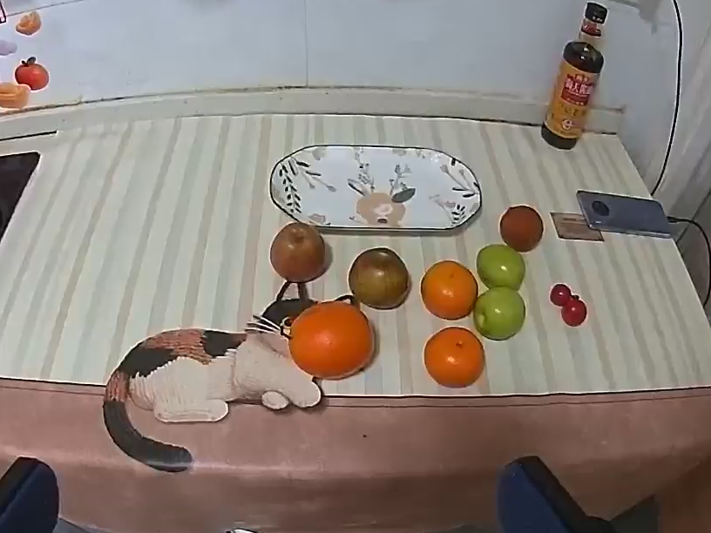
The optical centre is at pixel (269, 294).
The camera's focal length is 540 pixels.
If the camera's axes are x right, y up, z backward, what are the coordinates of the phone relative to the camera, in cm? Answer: (47.8, 13.0, -65.4)
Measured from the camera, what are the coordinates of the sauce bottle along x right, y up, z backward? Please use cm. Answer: (43.8, 30.5, -66.9)
